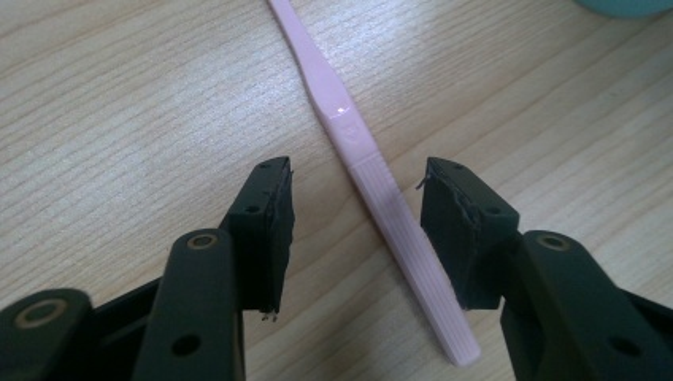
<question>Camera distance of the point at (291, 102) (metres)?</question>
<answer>It's roughly 0.117 m from the lens.</answer>
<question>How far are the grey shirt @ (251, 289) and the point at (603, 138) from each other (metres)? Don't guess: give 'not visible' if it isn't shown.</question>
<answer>not visible</answer>
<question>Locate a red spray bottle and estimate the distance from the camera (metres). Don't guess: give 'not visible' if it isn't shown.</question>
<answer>not visible</answer>
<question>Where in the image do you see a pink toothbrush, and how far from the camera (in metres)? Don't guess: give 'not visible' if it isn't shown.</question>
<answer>(373, 180), 0.121 m</answer>
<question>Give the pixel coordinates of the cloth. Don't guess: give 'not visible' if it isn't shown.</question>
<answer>not visible</answer>
